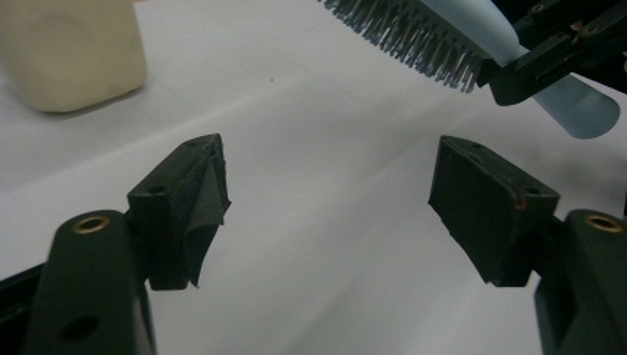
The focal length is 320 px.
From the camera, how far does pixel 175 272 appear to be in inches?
3.12

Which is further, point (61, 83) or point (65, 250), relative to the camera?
point (61, 83)

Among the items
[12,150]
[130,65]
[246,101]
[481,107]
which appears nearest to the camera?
[12,150]

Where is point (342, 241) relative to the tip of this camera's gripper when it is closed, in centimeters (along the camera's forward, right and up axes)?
(7.8, 1.2, -4.2)

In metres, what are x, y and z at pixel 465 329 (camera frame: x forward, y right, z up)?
(0.160, 0.076, -0.076)

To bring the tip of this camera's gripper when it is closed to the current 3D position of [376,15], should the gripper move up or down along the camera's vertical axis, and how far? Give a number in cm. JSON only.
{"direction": "up", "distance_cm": 7.7}

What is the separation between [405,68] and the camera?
35.5 cm

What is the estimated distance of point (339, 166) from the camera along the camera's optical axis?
0.23 meters

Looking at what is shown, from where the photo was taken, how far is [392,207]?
0.21 meters

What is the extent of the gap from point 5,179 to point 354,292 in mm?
204

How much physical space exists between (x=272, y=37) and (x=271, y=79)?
8.9 cm

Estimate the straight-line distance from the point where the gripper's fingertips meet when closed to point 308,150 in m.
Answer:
0.13

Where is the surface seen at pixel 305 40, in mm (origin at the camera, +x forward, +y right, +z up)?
(365, -10, 156)

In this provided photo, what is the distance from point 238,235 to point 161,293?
4.6 cm

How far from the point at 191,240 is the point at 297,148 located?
15.9cm

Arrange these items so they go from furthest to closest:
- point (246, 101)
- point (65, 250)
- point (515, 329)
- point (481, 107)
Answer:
point (481, 107), point (246, 101), point (515, 329), point (65, 250)

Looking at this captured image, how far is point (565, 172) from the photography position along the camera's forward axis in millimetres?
266

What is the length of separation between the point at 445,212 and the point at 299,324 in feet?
0.29

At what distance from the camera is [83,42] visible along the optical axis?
197 mm

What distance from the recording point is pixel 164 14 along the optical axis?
35.7cm

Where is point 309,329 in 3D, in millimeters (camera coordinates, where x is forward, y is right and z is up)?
(149, -2, -71)

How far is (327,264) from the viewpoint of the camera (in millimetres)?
174

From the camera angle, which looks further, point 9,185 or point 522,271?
point 9,185

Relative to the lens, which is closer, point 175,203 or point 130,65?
point 175,203

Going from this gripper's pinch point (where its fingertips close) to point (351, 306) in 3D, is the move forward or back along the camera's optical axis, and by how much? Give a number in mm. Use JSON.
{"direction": "forward", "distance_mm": 52}

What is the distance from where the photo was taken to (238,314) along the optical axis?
0.15 metres

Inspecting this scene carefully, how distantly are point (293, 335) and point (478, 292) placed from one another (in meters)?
0.10
